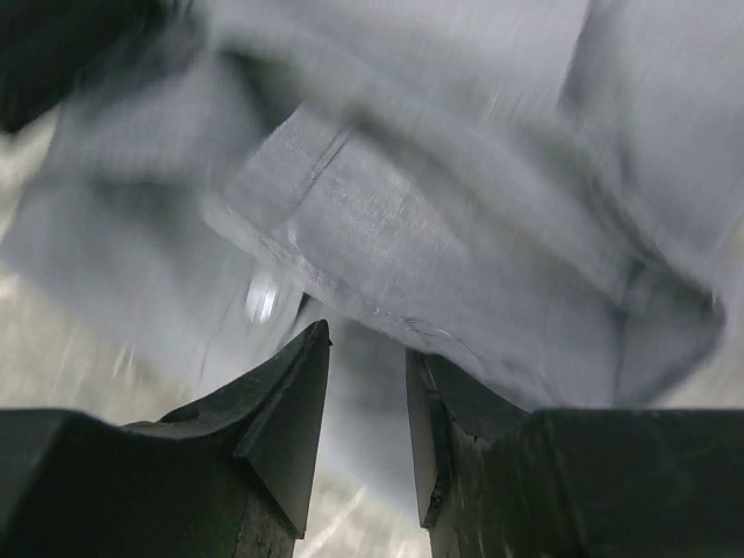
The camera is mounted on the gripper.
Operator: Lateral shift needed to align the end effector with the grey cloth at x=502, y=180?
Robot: right: 4.8 centimetres
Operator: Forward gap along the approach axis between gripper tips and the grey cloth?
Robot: 5.0 centimetres
